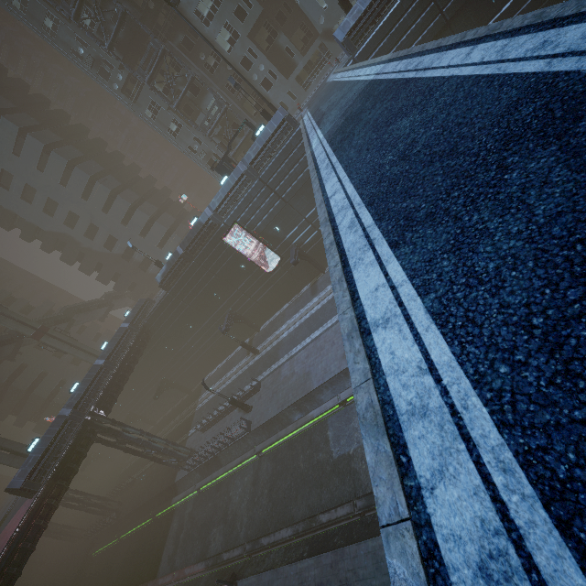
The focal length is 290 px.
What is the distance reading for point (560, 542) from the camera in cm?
154

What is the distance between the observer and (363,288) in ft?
13.9

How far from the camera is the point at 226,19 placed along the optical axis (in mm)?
32031

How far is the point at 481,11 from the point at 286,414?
112 feet

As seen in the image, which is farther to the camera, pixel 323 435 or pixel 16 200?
pixel 16 200

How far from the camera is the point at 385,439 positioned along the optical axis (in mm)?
2615

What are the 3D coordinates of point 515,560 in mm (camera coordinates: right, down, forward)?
(1239, 1488, 1628)

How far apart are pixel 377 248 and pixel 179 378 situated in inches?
1847

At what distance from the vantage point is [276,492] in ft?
71.5

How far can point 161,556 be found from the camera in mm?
28906

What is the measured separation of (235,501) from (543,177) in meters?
29.8

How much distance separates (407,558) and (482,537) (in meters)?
0.53

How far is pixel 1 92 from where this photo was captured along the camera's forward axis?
41156 mm

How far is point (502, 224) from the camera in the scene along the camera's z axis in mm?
2961

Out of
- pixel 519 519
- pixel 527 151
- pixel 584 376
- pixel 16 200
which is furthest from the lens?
pixel 16 200

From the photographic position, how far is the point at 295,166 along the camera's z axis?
27.4 meters

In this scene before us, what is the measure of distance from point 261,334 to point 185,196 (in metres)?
23.6

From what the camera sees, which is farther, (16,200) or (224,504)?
(16,200)

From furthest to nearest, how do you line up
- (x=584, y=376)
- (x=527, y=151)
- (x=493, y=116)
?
(x=493, y=116), (x=527, y=151), (x=584, y=376)

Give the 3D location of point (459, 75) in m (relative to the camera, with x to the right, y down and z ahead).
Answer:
(3.24, -4.24, 5.71)

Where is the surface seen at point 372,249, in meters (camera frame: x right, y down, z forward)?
(1.25, -0.69, 4.62)

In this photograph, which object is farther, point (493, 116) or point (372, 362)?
point (493, 116)

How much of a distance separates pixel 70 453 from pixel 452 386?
3374 cm
